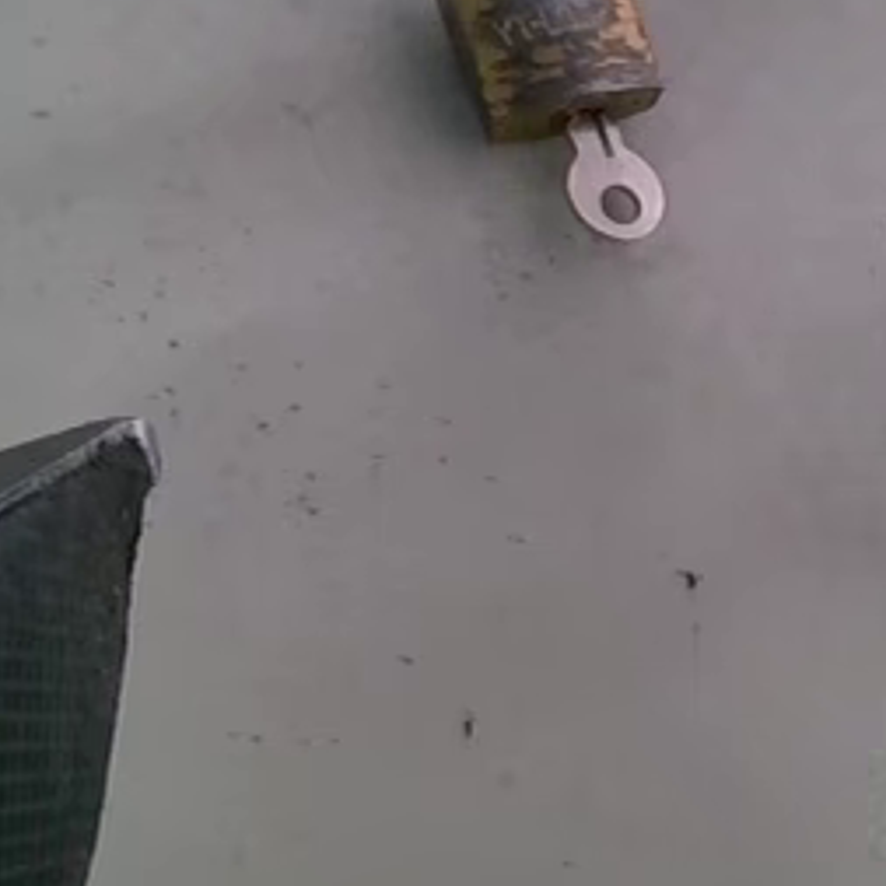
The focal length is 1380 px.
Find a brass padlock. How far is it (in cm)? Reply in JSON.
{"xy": [544, 15], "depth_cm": 17.7}
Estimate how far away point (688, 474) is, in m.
0.177
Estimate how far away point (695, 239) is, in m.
0.190
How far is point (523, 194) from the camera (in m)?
0.188
